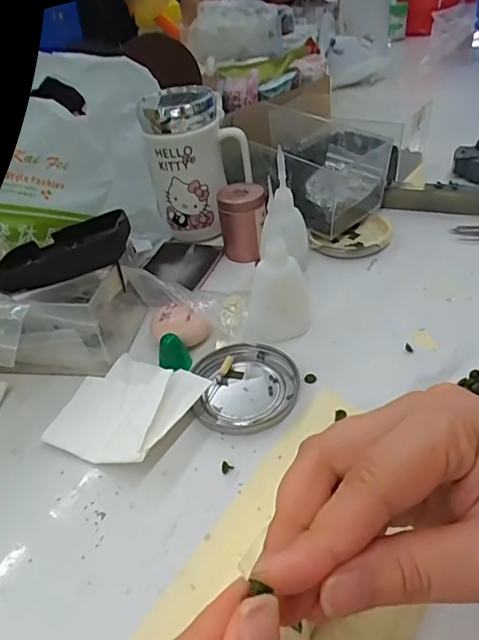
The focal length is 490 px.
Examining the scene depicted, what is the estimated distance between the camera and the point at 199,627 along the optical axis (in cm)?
13.2

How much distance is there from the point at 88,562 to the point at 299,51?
671mm

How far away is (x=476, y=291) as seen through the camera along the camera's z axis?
0.407 m

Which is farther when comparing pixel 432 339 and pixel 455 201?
pixel 455 201

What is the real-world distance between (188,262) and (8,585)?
309 mm

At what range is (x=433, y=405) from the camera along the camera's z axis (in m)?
0.162

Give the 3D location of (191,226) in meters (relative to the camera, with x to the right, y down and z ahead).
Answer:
(-0.049, -0.096, 0.503)

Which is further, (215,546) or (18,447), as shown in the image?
(18,447)

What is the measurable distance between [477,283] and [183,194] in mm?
284

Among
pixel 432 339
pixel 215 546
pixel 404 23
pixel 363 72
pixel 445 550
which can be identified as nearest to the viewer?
pixel 445 550

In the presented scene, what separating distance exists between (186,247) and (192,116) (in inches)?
4.93

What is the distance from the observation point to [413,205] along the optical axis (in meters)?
0.519

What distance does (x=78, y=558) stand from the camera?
0.870ft

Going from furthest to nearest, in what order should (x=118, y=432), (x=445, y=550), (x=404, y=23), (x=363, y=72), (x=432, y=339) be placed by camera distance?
(x=404, y=23), (x=363, y=72), (x=432, y=339), (x=118, y=432), (x=445, y=550)

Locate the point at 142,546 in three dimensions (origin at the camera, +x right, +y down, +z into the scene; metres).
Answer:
(-0.054, 0.124, 0.268)

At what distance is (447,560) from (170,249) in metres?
0.419

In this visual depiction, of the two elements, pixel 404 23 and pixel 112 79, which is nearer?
pixel 112 79

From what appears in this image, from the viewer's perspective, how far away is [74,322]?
34.5cm

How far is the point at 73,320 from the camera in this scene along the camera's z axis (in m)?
0.343

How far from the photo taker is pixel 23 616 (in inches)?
9.70

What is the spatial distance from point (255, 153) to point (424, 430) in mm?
388

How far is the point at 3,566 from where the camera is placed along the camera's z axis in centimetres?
26.8

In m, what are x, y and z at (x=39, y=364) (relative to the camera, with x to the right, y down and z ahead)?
(-0.157, 0.035, 0.381)
